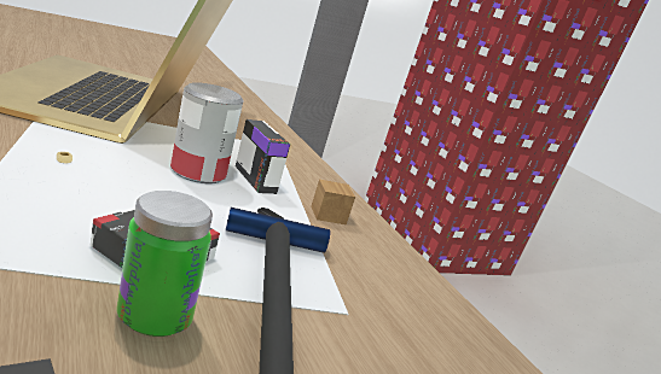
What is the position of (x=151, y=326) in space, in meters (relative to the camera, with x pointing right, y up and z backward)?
(-0.131, -0.102, -0.393)

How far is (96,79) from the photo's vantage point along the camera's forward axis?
3.113 ft

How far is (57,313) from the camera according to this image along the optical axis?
0.394 m

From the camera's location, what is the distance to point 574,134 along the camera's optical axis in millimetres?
2521

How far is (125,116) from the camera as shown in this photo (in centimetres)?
81.2

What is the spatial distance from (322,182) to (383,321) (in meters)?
0.233

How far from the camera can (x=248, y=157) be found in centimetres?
74.5

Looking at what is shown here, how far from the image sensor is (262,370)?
37.6 centimetres

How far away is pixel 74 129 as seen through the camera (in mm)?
728

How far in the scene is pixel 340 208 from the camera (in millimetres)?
695

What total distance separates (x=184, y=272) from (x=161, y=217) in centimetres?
4.4

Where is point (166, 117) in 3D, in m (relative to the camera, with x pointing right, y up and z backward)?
(-0.270, 0.114, -0.905)

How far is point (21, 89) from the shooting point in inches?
31.17

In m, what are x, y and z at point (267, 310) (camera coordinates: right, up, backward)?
(-0.051, -0.099, -0.442)
